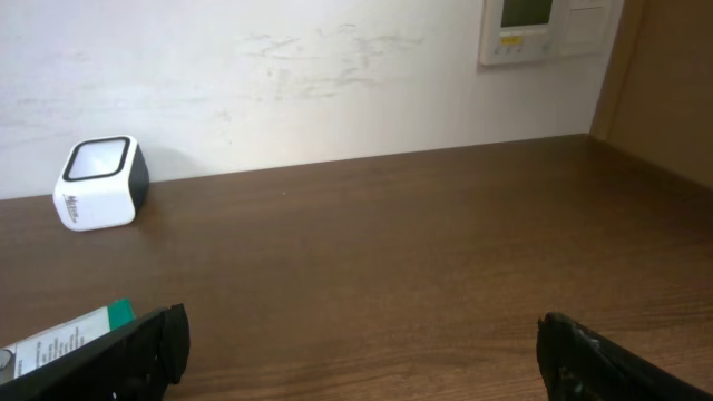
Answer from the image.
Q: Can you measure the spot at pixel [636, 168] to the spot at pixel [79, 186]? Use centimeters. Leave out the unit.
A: 79
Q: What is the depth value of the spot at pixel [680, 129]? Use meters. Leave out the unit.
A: 0.53
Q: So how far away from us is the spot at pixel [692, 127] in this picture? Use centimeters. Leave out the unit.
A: 52
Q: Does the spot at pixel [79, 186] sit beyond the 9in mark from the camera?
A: Yes
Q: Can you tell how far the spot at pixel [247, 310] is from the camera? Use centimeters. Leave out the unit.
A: 33
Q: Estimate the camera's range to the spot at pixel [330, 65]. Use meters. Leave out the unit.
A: 0.56
